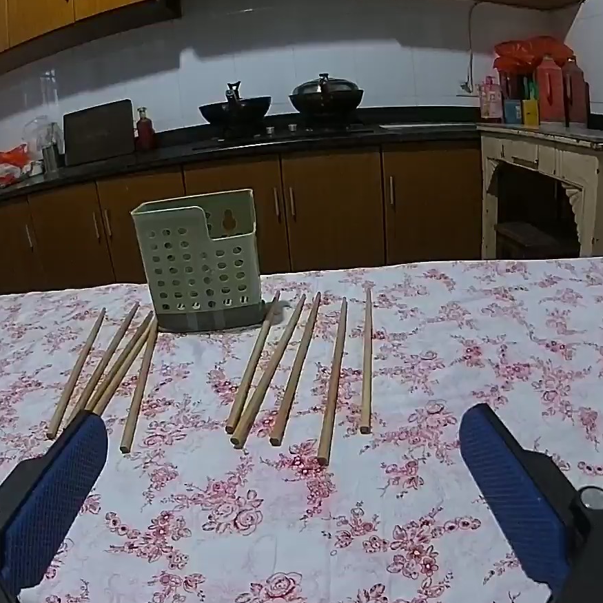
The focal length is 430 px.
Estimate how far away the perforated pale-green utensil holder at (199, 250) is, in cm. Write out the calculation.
True size ≈ 12.7 cm
Edge pixels: (145, 270), (257, 256)
Apparent size = √((257 - 145)² + (270 - 256)²) = 113 px
Depth = focal length × true size / apparent size = 430 × 12.7 / 113 = 48.3 cm
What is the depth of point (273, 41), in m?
1.849
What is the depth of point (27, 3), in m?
1.438
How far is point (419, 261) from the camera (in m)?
1.668
